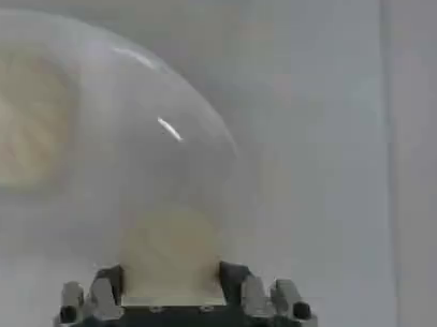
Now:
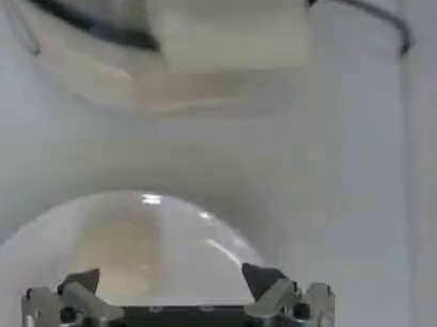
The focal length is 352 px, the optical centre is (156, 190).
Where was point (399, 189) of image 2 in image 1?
[377, 56]
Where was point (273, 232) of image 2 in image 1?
[232, 97]
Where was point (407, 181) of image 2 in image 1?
[384, 48]
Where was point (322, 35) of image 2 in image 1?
out of view
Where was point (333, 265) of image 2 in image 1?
[305, 142]
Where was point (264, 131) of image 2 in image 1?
out of view
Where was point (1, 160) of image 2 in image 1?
out of view
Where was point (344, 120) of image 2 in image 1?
out of view
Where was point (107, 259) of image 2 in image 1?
out of view
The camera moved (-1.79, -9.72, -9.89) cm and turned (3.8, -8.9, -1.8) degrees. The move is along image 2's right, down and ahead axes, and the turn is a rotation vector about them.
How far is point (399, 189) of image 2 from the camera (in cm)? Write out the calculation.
Match in image 1: (377, 56)
Lens distortion: too large to triangulate
Estimated depth ≈ 39.9 cm
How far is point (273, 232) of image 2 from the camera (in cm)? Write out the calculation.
Match in image 1: (232, 97)
Lens distortion: small
Corrected for the turn = (232, 97) rotated by (-3.8, 8.9, 1.8) degrees = (293, 121)
Parallax in y = 121 − 232 = -111 px
Pixels from centre = 121 − 190 = -69 px
Depth = (focal length × move down − pixels from centre × move ahead) ÷ parallax = (352 × (-9.72) − (-69) × (-9.89)) ÷ (-111) = (-3421.44 − 682.41) ÷ (-111) = -4103.85 ÷ (-111) = 37.0 cm
